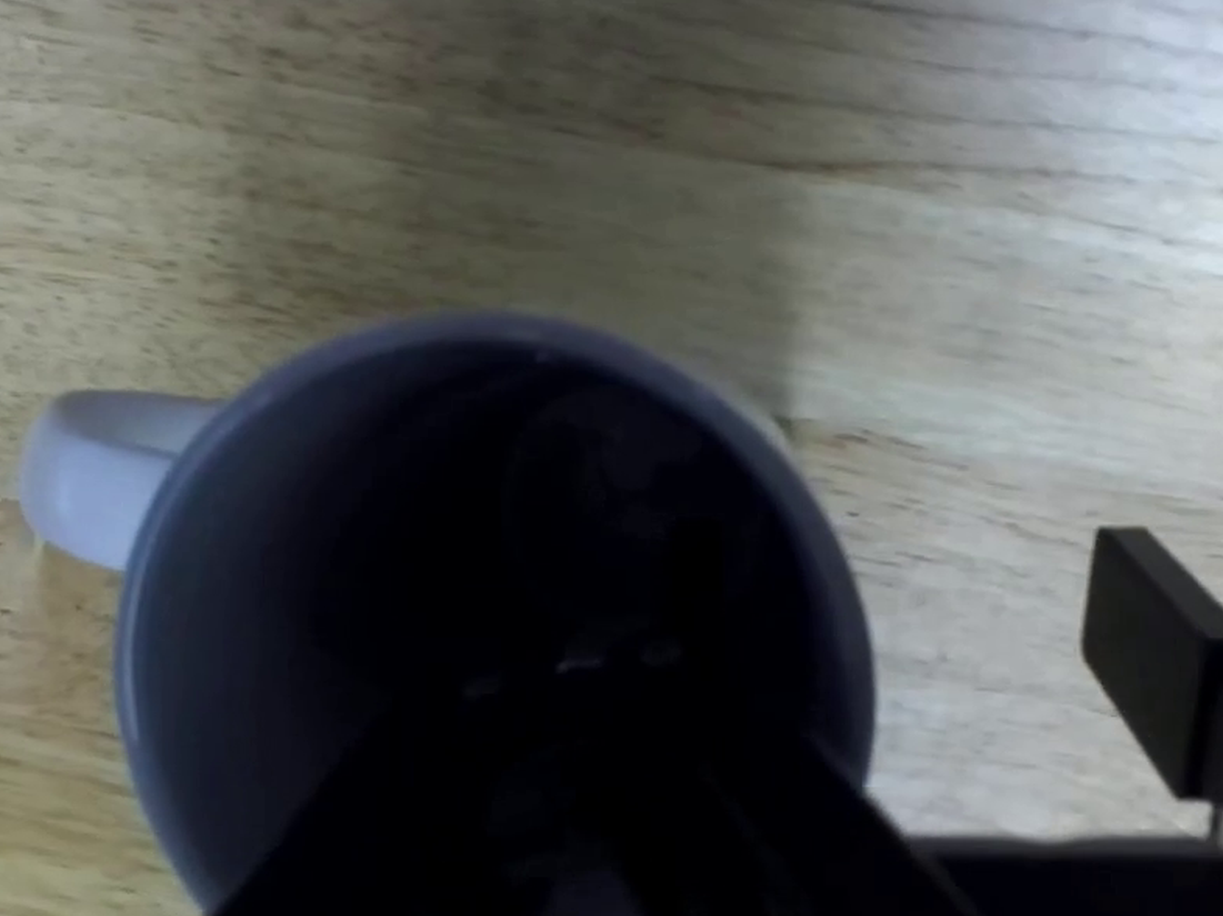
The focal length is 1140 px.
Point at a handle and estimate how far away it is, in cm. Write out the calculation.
Pixel: (109, 437)
Edge pixels: (50, 541), (140, 392)
Size in pixels = √((140 - 50)² + (541 - 392)²) = 174 px
Actual size ≈ 2.4 cm
Distance from the camera = focal length × actual size / size in pixels = 1140 × 2.4 / 174 = 15.7 cm
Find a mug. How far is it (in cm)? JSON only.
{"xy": [308, 531], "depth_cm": 15.8}
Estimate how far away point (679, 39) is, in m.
0.236
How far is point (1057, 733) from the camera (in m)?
0.251
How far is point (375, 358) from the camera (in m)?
0.122
